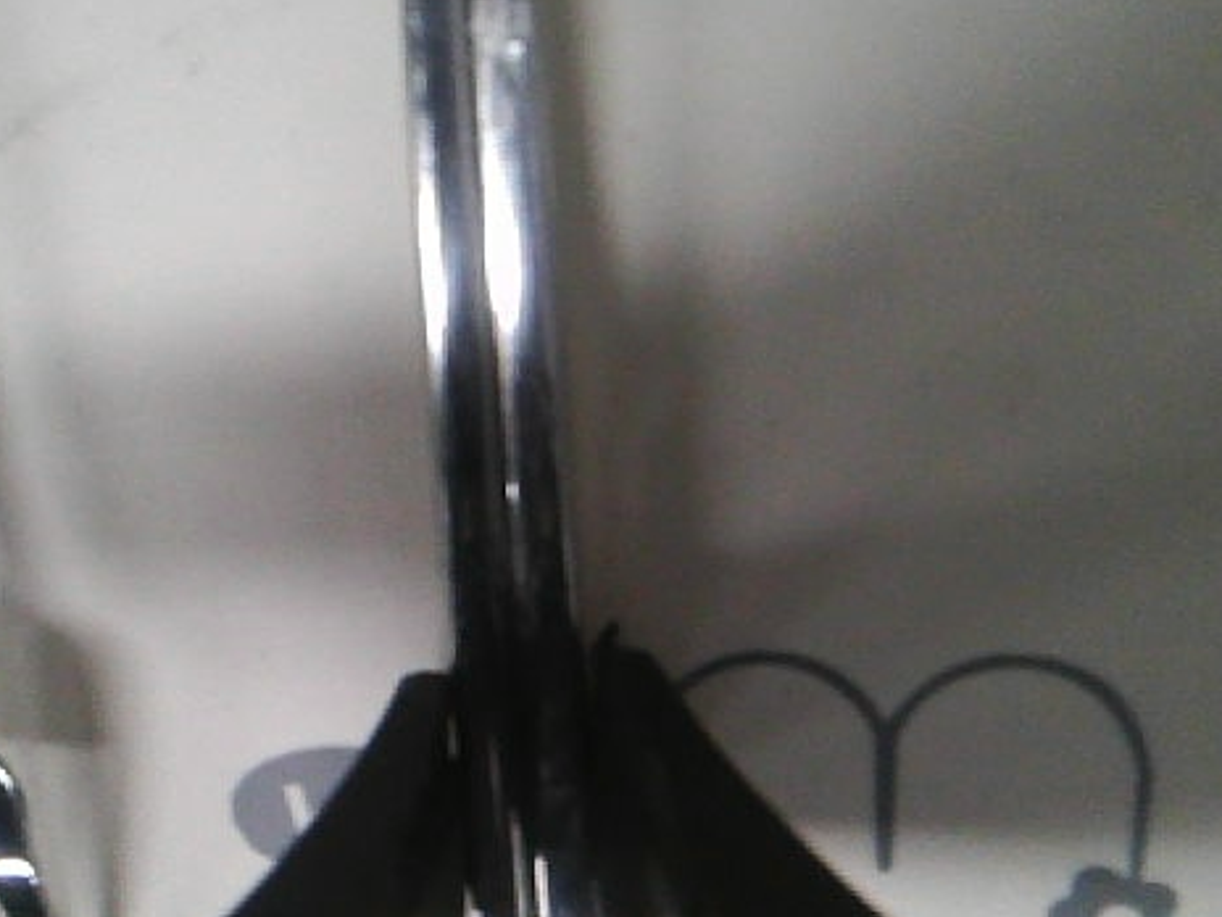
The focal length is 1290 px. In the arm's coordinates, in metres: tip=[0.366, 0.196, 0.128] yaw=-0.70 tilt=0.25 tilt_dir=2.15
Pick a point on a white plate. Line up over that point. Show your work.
White plate: pixel (954, 114)
Where the gripper would land: (538, 762)
Gap right in the image ≈ 0.033 m
Gap up in the image ≈ 0.055 m
Image right, in the arm's axes = (cos(yaw), sin(yaw)) = (cos(-0.70), sin(-0.70)) = (0.765, -0.644)
Image up, in the arm's axes = (-sin(yaw), cos(yaw)) = (0.644, 0.765)
Move = gap right × image right + gap up × image up = 0.033 × (0.765, -0.644) + 0.055 × (0.644, 0.765) = (0.061, 0.021) m
Target = tip + move = (0.366, 0.196) + (0.061, 0.021) = (0.427, 0.217) m
Distance to move = √(0.061² + 0.021²) = 0.065 m
Already lined up (within 0.02 m)? 0.065 ≥ 0.02, so no
